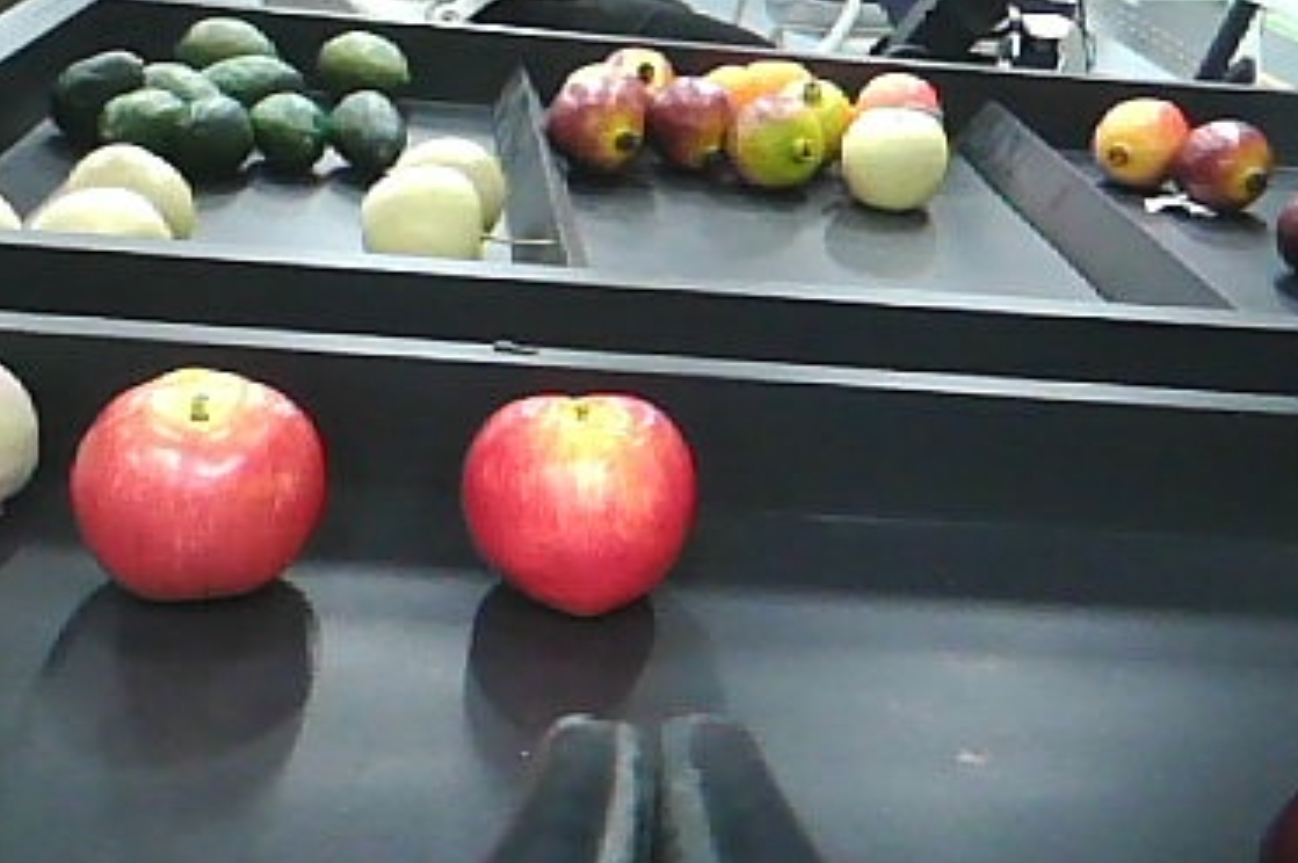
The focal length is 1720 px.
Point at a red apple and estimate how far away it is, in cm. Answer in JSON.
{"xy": [579, 492], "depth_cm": 69.8}
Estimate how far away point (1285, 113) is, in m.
1.625
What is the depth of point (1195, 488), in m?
0.856
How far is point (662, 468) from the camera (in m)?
0.720
